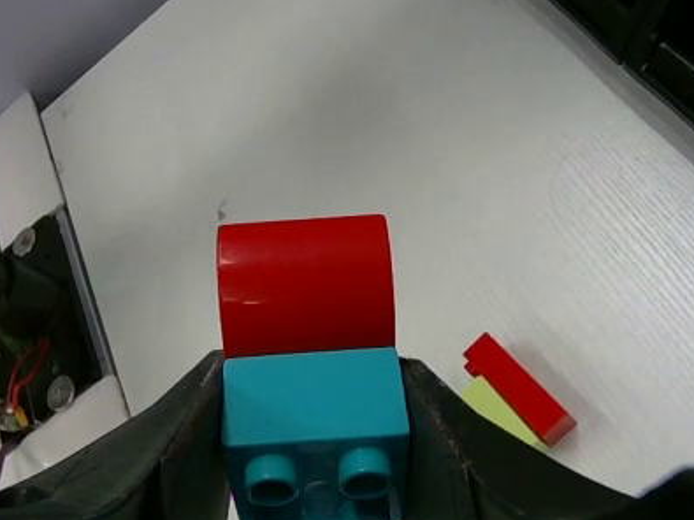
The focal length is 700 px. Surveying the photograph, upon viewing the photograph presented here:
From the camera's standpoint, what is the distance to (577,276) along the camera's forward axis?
418 millimetres

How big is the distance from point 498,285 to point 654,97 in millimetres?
153

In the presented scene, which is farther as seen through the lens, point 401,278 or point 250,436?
point 401,278

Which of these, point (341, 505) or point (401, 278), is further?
point (401, 278)

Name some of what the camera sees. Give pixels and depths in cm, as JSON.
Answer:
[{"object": "red rounded brick", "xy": [303, 281], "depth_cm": 12.5}, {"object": "teal brick", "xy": [313, 426], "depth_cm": 11.5}]

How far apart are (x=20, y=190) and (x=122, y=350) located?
0.820 ft

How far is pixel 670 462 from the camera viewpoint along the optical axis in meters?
0.359

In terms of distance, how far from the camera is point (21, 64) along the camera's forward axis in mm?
727

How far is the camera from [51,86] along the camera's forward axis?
759mm

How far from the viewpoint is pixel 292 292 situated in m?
0.125

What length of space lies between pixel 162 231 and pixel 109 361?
117mm

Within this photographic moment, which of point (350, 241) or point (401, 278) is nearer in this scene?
point (350, 241)

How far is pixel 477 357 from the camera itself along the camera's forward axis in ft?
1.284

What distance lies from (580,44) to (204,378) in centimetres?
43.1

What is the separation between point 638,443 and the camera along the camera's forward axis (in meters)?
0.369

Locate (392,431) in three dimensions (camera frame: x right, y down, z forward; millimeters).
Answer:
(7, 28, 114)

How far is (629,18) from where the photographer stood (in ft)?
1.347

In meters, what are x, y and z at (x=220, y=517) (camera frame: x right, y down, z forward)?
(-0.022, 0.045, 0.119)
